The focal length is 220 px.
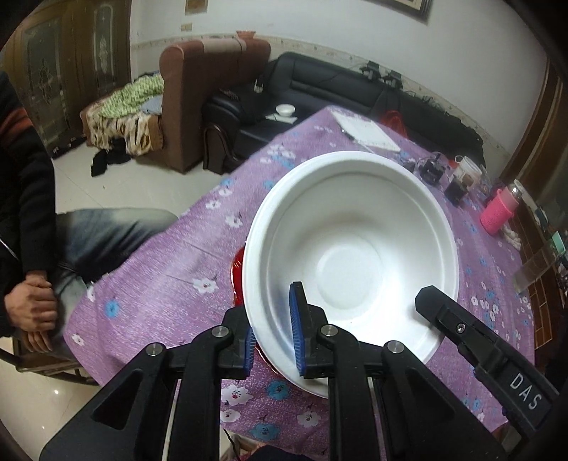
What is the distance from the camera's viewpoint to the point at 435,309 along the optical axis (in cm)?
9.2

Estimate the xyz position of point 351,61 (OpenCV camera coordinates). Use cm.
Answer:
(60.4, -131.7, 122.1)

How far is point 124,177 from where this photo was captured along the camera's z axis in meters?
1.354

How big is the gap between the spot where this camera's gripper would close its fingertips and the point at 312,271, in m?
0.028

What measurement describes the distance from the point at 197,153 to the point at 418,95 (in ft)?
5.693

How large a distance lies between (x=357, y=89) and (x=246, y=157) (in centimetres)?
90.8

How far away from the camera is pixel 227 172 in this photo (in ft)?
4.751

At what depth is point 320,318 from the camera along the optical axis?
0.085 metres

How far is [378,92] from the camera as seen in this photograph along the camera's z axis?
114.8 centimetres

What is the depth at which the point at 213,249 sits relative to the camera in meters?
0.239

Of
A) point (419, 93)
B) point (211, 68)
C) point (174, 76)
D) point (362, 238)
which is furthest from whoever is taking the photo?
point (419, 93)

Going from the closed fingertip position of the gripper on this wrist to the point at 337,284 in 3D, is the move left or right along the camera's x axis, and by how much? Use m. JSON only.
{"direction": "right", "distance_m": 0.043}

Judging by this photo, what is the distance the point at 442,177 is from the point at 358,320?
1.972 feet

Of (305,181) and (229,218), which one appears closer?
(305,181)

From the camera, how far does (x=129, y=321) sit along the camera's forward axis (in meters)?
0.168

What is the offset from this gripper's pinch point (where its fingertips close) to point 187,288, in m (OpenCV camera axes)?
(-0.086, 0.022, 0.074)

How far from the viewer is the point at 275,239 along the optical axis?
10.7 cm

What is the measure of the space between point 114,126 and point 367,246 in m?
1.975

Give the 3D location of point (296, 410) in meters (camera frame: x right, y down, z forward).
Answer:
(0.020, 0.153, 0.143)

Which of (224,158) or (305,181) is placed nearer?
(305,181)

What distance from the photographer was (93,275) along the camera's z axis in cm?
37.1

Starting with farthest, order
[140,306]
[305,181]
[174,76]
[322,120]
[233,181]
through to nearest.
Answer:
[174,76], [322,120], [233,181], [140,306], [305,181]

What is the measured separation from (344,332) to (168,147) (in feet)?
5.014

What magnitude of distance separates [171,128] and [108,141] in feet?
2.893

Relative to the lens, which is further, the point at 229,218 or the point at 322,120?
the point at 322,120

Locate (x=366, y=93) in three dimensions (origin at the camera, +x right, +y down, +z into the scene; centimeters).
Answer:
(63.7, -95.4, 118.0)

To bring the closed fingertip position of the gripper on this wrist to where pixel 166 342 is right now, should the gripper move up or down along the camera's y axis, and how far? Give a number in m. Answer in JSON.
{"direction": "down", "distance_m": 0.065}
